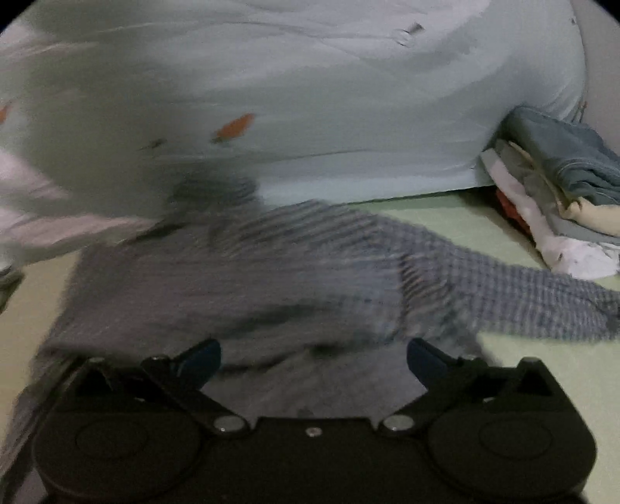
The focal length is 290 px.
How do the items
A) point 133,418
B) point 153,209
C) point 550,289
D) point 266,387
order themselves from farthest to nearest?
point 153,209, point 550,289, point 266,387, point 133,418

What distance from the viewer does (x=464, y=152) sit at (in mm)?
471

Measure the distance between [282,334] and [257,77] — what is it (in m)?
0.32

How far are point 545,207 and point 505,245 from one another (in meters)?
0.10

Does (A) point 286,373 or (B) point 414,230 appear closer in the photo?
(A) point 286,373

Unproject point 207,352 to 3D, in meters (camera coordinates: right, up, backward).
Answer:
(-0.046, -0.033, -0.109)

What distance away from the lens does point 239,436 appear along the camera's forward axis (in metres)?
0.05

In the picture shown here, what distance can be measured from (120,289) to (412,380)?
0.29m

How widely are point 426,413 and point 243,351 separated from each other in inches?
7.53

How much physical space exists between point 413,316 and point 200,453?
0.831ft

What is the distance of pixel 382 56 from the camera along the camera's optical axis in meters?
0.30

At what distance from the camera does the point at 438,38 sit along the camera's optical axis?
0.28 meters

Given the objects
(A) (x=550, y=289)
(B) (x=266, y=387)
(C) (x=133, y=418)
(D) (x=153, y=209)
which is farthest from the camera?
(D) (x=153, y=209)

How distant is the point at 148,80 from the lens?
0.865 feet

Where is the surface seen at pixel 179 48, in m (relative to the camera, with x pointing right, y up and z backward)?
(-0.174, 0.280, -0.244)

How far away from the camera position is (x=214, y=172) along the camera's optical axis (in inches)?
16.19

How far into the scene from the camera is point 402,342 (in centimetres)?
24.7

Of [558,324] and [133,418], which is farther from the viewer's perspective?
[558,324]

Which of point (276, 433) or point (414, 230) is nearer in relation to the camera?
point (276, 433)

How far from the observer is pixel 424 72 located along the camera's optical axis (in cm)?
32.9

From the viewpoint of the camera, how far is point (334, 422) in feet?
0.19

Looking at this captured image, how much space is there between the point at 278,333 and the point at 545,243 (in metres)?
0.43

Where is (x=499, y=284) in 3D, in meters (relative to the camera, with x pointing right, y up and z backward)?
(0.217, -0.014, -0.299)
